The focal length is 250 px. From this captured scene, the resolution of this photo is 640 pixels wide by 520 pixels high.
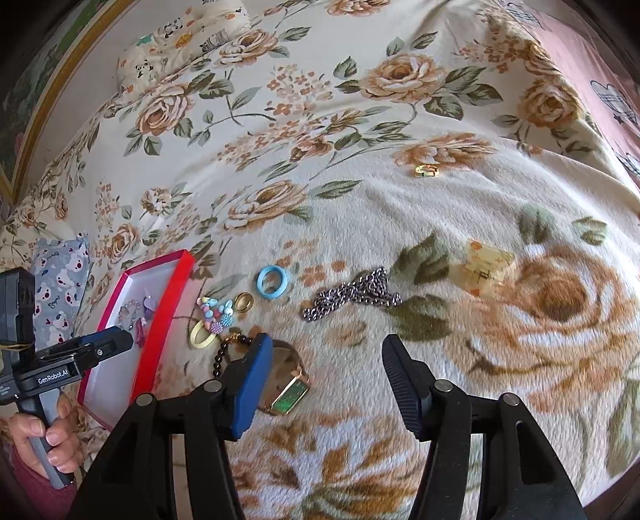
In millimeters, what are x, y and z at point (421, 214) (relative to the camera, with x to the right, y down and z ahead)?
(94, -58, 224)

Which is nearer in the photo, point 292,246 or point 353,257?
point 353,257

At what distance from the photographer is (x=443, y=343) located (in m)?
0.144

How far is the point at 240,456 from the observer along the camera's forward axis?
13.6 cm

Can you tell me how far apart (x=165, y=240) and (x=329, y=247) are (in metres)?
0.428

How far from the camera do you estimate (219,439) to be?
53mm

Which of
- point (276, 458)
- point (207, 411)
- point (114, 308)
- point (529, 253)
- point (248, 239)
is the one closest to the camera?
point (207, 411)

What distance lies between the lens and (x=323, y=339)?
7.32 inches

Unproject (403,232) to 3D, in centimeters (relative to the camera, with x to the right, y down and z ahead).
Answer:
(7.3, -3.9, 22.0)

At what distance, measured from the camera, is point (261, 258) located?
0.919 ft

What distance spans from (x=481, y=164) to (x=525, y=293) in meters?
0.192

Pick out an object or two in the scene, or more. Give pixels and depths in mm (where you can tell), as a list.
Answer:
- blanket (400,200): 247 mm
- silver chain (352,294)
- watch (290,384): 151 mm

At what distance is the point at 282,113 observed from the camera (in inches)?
17.81

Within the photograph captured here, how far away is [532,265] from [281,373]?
0.221 metres

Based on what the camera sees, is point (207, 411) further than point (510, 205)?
No

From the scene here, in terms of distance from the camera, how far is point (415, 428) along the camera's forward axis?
6.7cm

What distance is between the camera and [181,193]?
0.536 meters

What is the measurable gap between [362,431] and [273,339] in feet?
0.365
